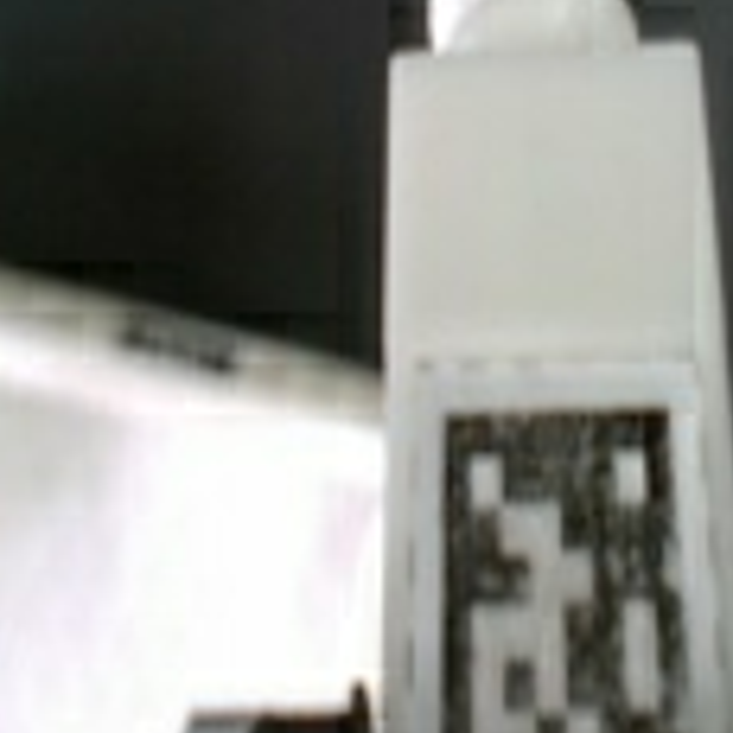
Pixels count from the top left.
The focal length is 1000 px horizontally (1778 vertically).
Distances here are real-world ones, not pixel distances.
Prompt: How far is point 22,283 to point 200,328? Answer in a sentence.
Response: distance from point 22,283 to point 200,328 is roughly 3.6 centimeters

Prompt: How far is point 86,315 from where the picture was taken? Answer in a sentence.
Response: In this image, the depth of point 86,315 is roughly 21.3 centimeters.

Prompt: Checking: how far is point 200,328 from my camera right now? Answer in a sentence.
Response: The camera is separated from point 200,328 by 22.2 centimeters.

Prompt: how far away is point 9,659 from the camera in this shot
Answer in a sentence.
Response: From the viewpoint of this photo, point 9,659 is 23.2 centimeters away.

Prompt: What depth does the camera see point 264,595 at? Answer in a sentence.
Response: The distance from the camera to point 264,595 is 22.9 centimeters.

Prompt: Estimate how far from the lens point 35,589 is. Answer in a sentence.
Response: In this image, the depth of point 35,589 is roughly 23.1 centimeters.

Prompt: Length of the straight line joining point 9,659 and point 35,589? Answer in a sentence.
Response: A string stretched from point 9,659 to point 35,589 would measure 1.0 centimeters.

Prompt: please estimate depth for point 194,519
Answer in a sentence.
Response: Seen from the camera, point 194,519 lies at a depth of 22.7 centimeters.

